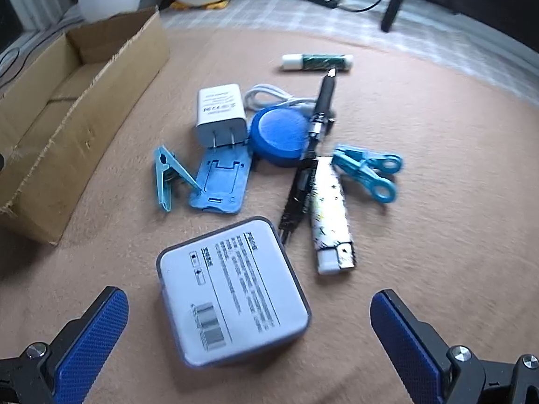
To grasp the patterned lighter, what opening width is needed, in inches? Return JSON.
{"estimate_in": 0.8}
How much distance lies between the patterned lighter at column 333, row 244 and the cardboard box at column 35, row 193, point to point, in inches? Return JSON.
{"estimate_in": 7.7}
